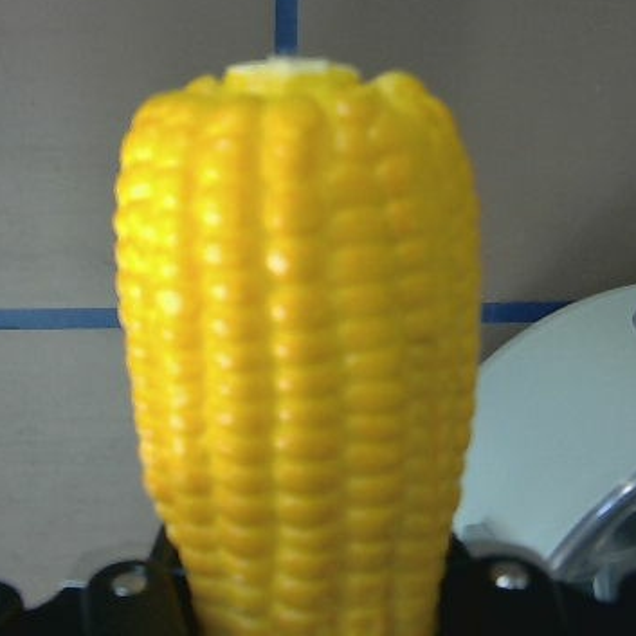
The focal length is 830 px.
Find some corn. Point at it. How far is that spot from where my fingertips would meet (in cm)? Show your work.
Where the fingertips would meet: pixel (291, 505), depth ≈ 16.0 cm
Corn: pixel (296, 220), depth ≈ 9.7 cm
Forward = object depth − fingertip depth = 9.7 − 16.0 = -6.3 cm
Right of the fingertips ≈ -0.4 cm
Down from the fingertips ≈ -5.6 cm
Total distance = √(forward² + right² + down²) = √((-6.3)² + (-0.4)² + (-5.6)²) = 8.4 cm
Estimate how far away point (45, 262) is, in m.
0.380
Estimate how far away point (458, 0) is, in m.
0.363
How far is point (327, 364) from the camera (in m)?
0.100
